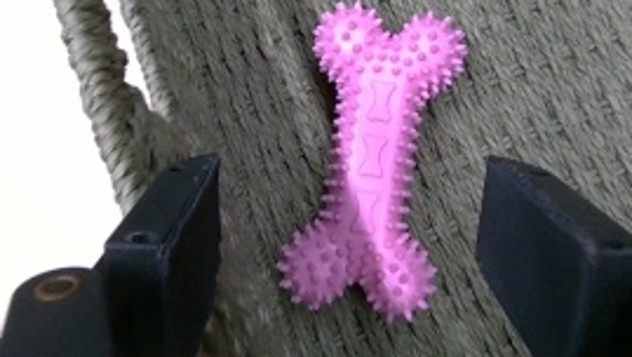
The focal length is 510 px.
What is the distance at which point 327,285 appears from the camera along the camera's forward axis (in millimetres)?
185

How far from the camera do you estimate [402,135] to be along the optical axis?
0.189 meters

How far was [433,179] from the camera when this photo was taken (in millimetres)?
212

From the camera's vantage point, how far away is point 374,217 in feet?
0.611

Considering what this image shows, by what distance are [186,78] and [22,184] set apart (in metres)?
0.103

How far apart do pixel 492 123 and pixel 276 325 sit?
0.393 feet

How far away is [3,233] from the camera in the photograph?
0.231 metres

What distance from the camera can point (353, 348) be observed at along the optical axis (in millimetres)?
210

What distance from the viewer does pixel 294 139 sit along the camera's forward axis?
218mm

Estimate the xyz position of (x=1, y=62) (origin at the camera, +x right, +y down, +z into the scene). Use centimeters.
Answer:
(-15.0, -5.5, 23.5)

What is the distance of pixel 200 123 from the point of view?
19.7 cm

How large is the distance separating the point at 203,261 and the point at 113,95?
0.044 meters

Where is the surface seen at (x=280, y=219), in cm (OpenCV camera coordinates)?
(-1.5, 1.7, 21.5)

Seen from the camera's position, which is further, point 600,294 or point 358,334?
point 358,334

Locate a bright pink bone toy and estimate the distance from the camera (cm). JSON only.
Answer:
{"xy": [379, 179], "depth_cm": 18.7}

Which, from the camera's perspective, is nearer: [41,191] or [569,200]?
[569,200]

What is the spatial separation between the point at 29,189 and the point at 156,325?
0.639 feet
